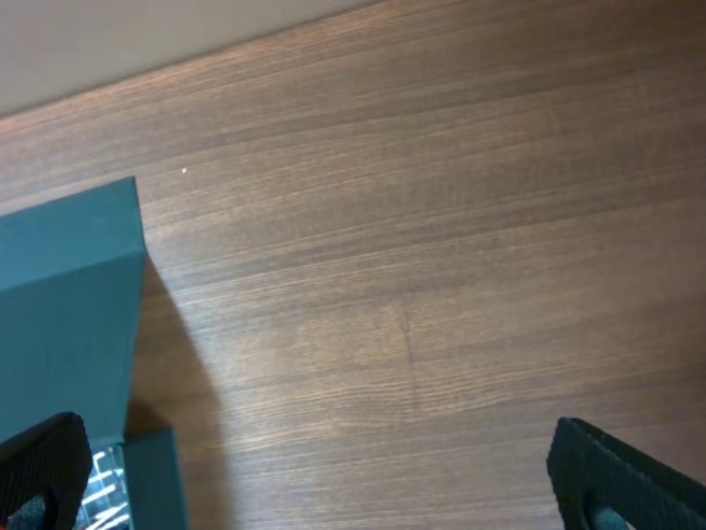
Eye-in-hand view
Prompt: I'm wondering how far pixel x=81, y=142 is from pixel x=86, y=230. I need it in inches. No need to be exact.
Response: 4 in.

Prompt: From the camera, how far is pixel x=86, y=230 in inches? No need to be exact.
Response: 18 in.

Prompt: Depth reading at pixel x=602, y=426 in inches? No need to be exact.
Response: 15 in.

